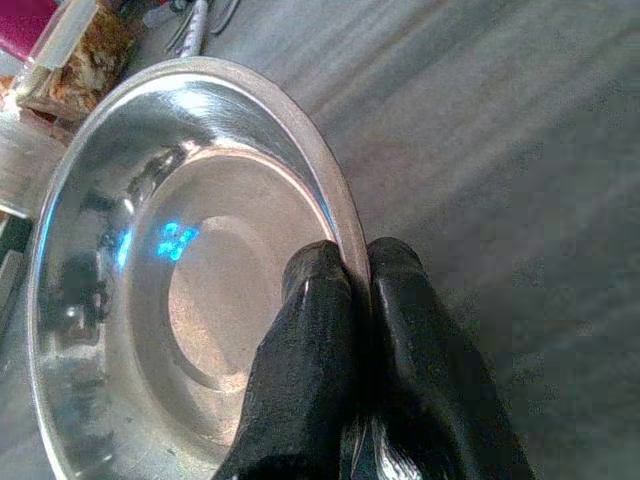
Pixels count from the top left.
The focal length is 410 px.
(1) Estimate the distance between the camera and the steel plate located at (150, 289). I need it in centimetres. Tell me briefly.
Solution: Maybe 16.8 cm.
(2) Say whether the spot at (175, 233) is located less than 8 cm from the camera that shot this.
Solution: Nope.
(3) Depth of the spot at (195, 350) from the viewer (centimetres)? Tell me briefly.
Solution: Close to 15.2 cm.
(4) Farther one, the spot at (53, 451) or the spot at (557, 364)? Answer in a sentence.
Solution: My answer is the spot at (53, 451).
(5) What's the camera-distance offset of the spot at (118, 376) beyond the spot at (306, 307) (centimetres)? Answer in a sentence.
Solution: The spot at (118, 376) is 9.5 cm farther back.
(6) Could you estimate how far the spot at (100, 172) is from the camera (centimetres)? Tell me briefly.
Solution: Maybe 15.5 cm.
